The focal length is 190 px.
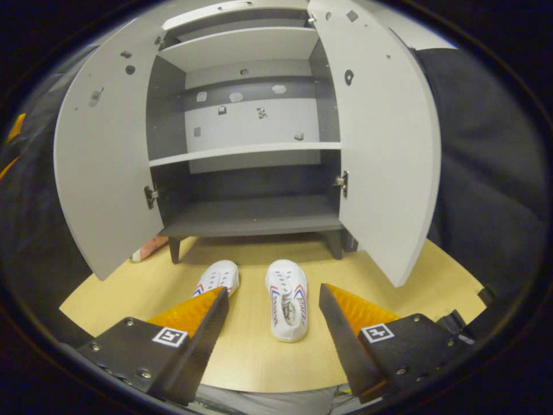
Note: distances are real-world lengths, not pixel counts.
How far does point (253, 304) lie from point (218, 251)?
0.25 metres

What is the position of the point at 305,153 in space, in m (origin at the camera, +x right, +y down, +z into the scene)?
(0.103, -0.219, 0.633)

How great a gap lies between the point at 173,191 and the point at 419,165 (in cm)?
57.0

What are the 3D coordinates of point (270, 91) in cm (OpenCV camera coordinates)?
(-1.8, -47.5, 54.4)

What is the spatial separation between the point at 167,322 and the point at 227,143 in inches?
25.52

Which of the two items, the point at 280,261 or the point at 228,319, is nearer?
the point at 228,319

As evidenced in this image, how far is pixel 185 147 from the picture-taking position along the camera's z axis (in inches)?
23.64

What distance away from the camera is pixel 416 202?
16.0 cm

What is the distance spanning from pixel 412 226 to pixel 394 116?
152 mm

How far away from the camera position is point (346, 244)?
0.47 meters

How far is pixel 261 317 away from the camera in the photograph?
28.4 centimetres

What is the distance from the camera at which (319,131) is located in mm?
604

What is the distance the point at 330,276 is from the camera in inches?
15.30

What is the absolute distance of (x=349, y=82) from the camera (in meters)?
0.25

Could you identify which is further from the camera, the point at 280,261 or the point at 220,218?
the point at 220,218

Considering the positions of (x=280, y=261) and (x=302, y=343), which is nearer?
(x=302, y=343)

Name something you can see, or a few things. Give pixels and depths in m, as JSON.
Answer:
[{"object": "shoe cabinet", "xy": [253, 217], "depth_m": 0.463}]

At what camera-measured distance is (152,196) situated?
14.35 inches
